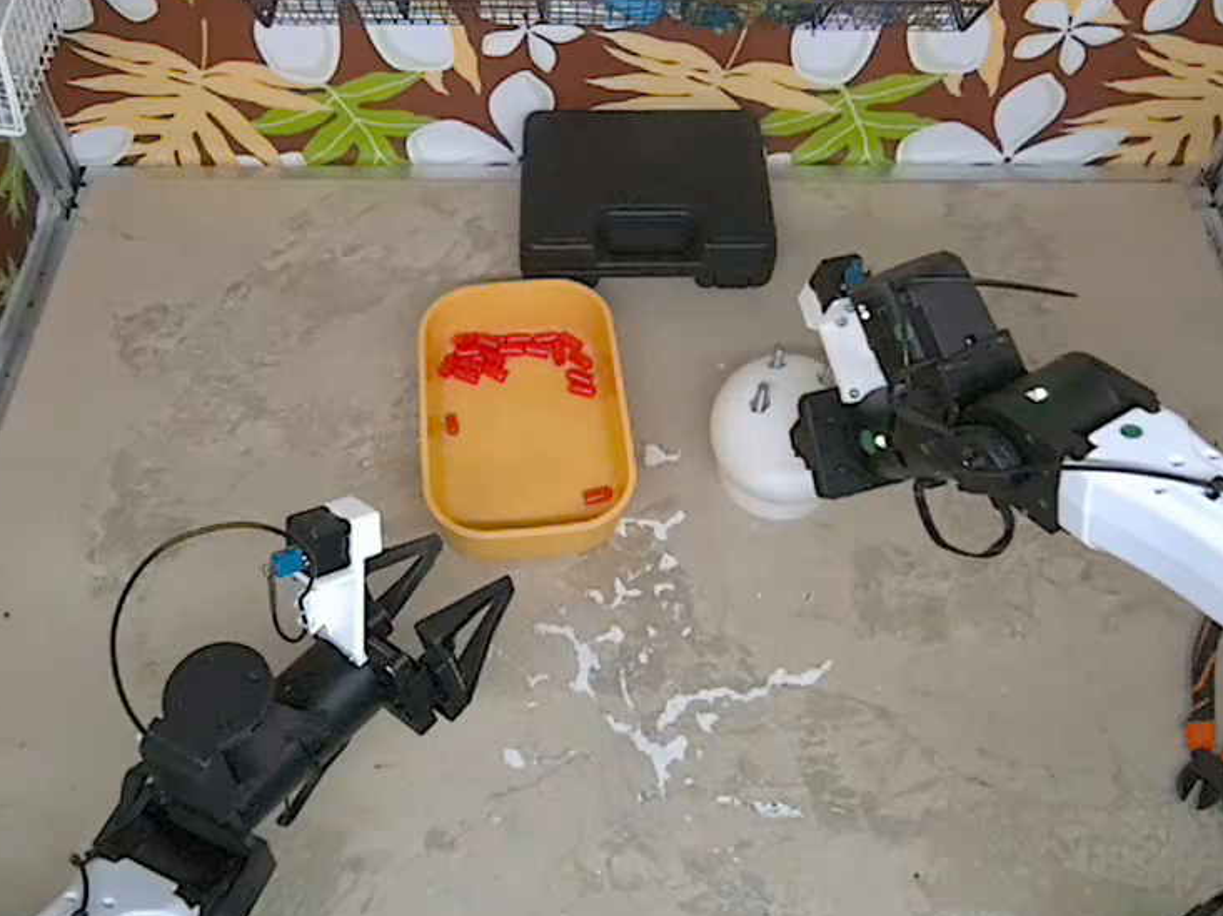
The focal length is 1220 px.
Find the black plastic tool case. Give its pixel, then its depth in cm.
(606, 191), 116.2 cm
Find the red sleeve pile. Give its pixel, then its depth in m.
(483, 354), 1.081 m
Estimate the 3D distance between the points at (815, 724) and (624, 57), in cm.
61.7
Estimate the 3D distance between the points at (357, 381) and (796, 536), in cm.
40.0
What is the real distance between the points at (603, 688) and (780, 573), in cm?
16.8
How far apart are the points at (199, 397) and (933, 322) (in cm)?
66.9
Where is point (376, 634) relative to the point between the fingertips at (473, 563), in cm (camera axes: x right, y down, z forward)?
-5.2, 2.9, -6.6
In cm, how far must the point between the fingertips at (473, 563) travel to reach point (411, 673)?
10.3
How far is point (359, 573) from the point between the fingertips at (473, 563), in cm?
10.9
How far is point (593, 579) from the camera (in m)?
0.956
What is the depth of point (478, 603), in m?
0.746
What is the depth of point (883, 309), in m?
0.673
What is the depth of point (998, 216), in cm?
120.4
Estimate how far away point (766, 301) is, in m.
1.126
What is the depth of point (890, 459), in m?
0.721
